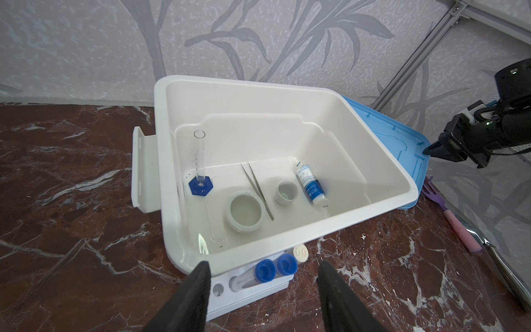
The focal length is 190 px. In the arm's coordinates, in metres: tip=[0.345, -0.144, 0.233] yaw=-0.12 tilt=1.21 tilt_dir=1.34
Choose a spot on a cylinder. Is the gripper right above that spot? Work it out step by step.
Cylinder: at (198, 160)
Going straight down, the gripper lands at: (216, 317)
Gap right in the image ≈ -0.072 m
Gap up in the image ≈ 0.212 m
Image right, in the arm's axes = (cos(yaw), sin(yaw)) = (cos(-0.12), sin(-0.12)) = (0.993, -0.120)
Image up, in the arm's axes = (-sin(yaw), cos(yaw)) = (0.120, 0.993)
Move = gap right × image right + gap up × image up = -0.072 × (0.993, -0.120) + 0.212 × (0.120, 0.993) = (-0.046, 0.219) m
Target = tip + move = (0.345, -0.144) + (-0.046, 0.219) = (0.299, 0.075) m
Distance to move = √((-0.046)² + 0.219²) = 0.224 m
Lined up (within 0.02 m)? 0.224 ≥ 0.02, so no
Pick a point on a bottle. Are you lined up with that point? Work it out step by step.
Bottle: at (310, 183)
Going straight down, the gripper lands at: (216, 317)
Gap right in the image ≈ 0.160 m
Gap up in the image ≈ 0.216 m
Image right, in the arm's axes = (cos(yaw), sin(yaw)) = (cos(-0.12), sin(-0.12)) = (0.993, -0.120)
Image up, in the arm's axes = (-sin(yaw), cos(yaw)) = (0.120, 0.993)
Move = gap right × image right + gap up × image up = 0.160 × (0.993, -0.120) + 0.216 × (0.120, 0.993) = (0.185, 0.195) m
Target = tip + move = (0.345, -0.144) + (0.185, 0.195) = (0.530, 0.051) m
Distance to move = √(0.185² + 0.195²) = 0.269 m
Lined up (within 0.02 m)? 0.269 ≥ 0.02, so no
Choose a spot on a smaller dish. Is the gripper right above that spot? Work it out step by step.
Smaller dish: at (285, 194)
Going straight down, the gripper lands at: (216, 317)
Gap right in the image ≈ 0.105 m
Gap up in the image ≈ 0.186 m
Image right, in the arm's axes = (cos(yaw), sin(yaw)) = (cos(-0.12), sin(-0.12)) = (0.993, -0.120)
Image up, in the arm's axes = (-sin(yaw), cos(yaw)) = (0.120, 0.993)
Move = gap right × image right + gap up × image up = 0.105 × (0.993, -0.120) + 0.186 × (0.120, 0.993) = (0.127, 0.172) m
Target = tip + move = (0.345, -0.144) + (0.127, 0.172) = (0.472, 0.028) m
Distance to move = √(0.127² + 0.172²) = 0.214 m
Lined up (within 0.02 m)? 0.214 ≥ 0.02, so no
